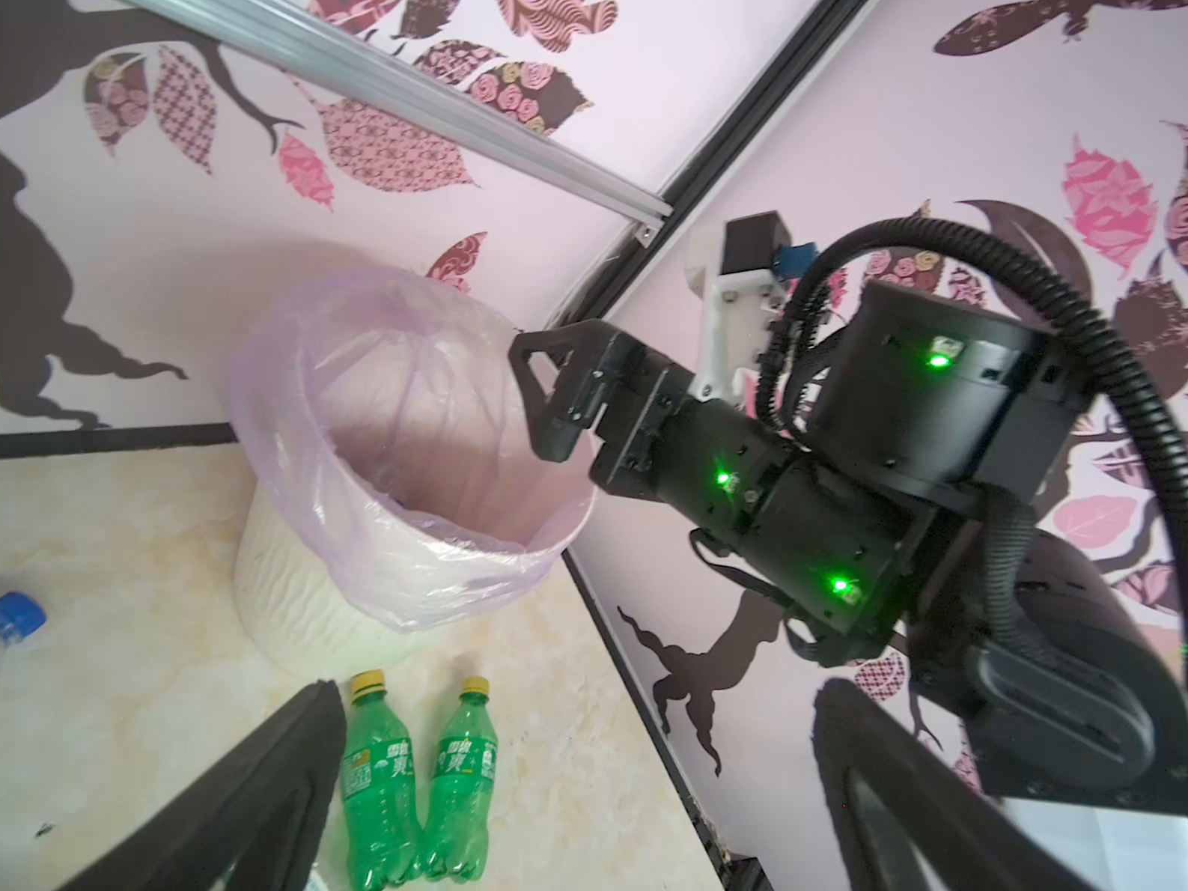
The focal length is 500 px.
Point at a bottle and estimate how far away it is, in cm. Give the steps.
Position in the image: (463, 782)
Edges: (434, 776), (493, 782)
Span in the image = sqrt((493 - 434)**2 + (782 - 776)**2) = 59 px
Real span ~ 5.6 cm
Distance from the camera = focal length * real span / span in the image = 500 * 5.6 / 59 = 47.5 cm
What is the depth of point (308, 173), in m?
0.450
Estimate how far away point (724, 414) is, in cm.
23.4
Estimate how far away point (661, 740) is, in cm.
74.3
